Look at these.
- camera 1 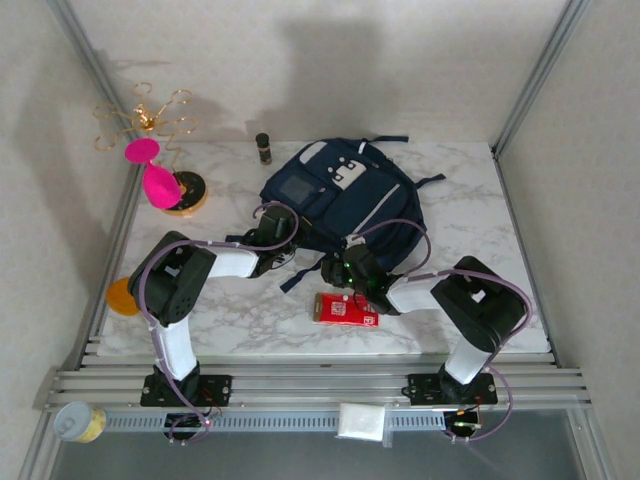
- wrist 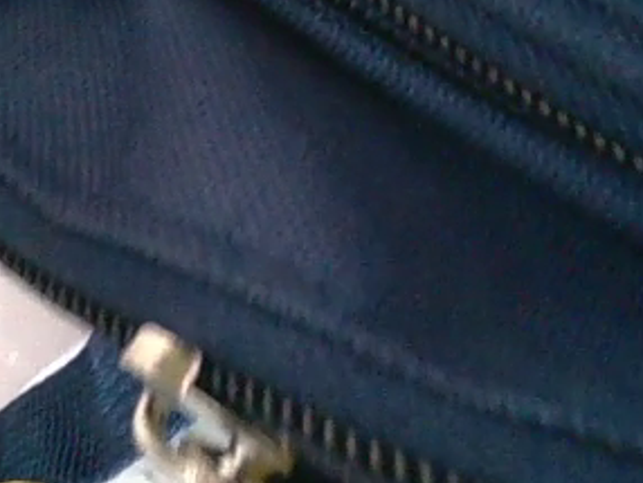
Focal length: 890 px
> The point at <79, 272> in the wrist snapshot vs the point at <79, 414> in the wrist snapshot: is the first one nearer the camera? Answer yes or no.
yes
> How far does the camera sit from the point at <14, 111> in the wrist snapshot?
0.077 m
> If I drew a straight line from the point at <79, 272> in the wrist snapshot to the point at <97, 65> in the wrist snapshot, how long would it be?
0.021 m
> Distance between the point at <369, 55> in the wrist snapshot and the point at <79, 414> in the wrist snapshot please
0.080 m
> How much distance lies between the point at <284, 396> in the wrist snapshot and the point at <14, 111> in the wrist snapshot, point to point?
0.036 m
